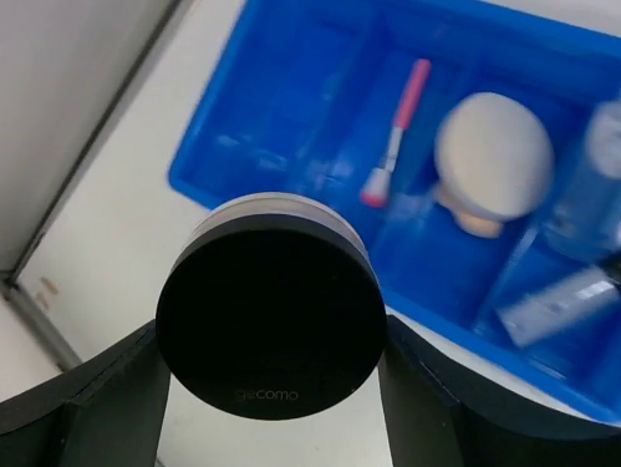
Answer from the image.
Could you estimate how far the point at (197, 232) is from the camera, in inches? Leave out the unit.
5.2
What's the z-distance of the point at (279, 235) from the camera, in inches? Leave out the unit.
4.7
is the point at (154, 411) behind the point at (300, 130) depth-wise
no
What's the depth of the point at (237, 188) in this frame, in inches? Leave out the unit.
17.7
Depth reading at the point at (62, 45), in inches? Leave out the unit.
20.4
